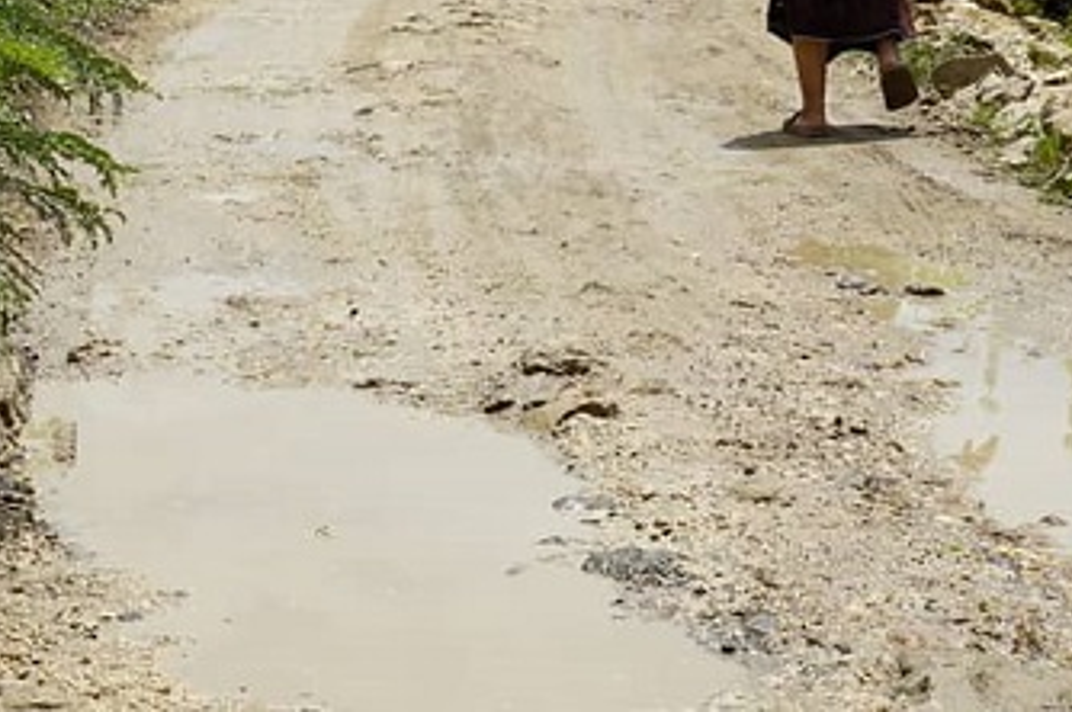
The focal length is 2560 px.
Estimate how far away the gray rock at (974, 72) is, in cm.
916.4
